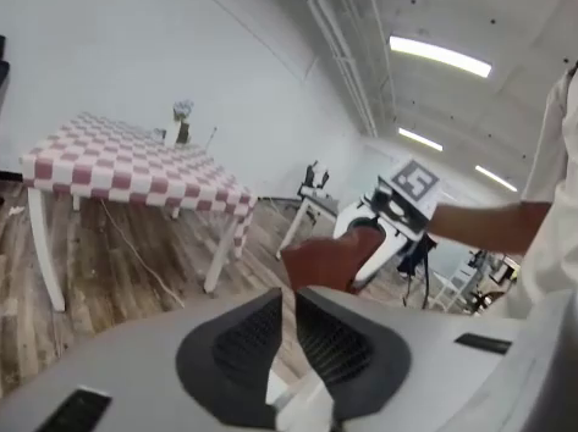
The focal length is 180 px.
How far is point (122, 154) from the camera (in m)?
0.574
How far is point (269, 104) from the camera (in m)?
2.171
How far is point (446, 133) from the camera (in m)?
3.191
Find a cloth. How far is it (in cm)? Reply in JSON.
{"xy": [328, 262], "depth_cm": 19.8}
